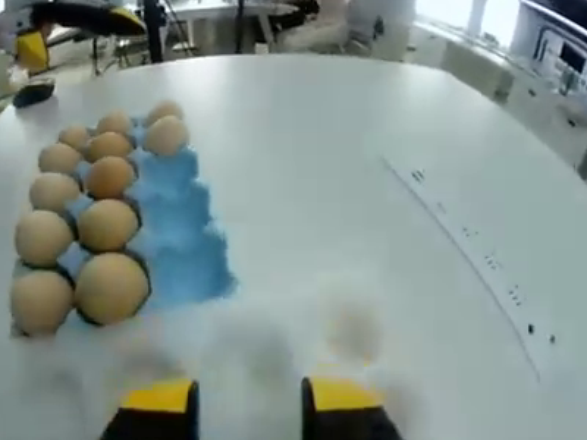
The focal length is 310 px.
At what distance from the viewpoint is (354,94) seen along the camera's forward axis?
0.49 meters

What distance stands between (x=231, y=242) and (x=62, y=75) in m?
3.81

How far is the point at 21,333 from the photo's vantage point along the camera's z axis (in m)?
0.11

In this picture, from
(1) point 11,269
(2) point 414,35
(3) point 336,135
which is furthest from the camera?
(2) point 414,35

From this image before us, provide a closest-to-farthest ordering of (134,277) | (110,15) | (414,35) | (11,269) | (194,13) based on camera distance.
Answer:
(134,277), (11,269), (110,15), (194,13), (414,35)

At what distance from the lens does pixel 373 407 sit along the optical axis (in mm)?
79

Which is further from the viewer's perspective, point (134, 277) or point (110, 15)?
point (110, 15)

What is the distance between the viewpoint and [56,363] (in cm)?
10.9

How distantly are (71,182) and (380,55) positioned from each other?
7.598 feet

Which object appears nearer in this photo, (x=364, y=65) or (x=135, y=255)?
(x=135, y=255)

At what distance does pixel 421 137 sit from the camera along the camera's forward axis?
40.8cm

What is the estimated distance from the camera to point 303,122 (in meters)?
0.38

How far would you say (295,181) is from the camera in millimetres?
286

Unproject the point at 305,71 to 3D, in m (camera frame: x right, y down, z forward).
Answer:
(0.032, -0.292, 0.557)

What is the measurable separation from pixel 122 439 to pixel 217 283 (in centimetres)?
11.2

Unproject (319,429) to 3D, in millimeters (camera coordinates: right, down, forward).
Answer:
(9, 56, 70)

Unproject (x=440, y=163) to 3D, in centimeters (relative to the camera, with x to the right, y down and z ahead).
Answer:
(19.1, -7.3, 36.1)

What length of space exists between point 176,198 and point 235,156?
0.11 metres

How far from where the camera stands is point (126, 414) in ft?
0.22

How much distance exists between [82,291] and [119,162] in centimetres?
10.8

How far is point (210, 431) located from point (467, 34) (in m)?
4.59

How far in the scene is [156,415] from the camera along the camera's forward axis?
6.8 centimetres

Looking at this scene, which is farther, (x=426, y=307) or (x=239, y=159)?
(x=239, y=159)
